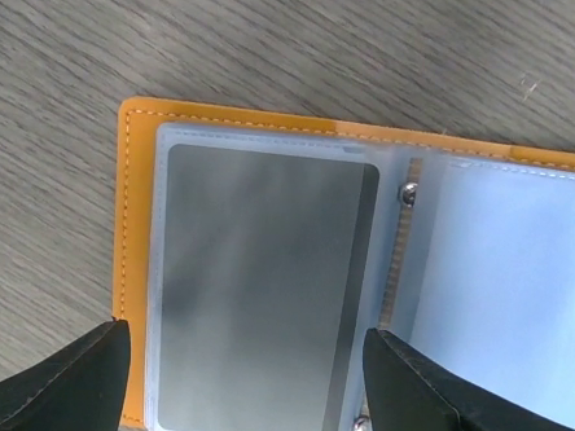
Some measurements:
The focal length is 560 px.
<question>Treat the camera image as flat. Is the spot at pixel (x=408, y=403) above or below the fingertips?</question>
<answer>Below.</answer>
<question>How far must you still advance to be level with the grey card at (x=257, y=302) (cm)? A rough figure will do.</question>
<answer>1 cm.</answer>
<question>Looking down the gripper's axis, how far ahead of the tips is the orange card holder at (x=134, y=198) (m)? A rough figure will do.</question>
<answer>0.04 m.</answer>
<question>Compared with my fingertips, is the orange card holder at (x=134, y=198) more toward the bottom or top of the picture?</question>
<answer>Top.</answer>
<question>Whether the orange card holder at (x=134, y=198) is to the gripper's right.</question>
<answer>Nope.</answer>
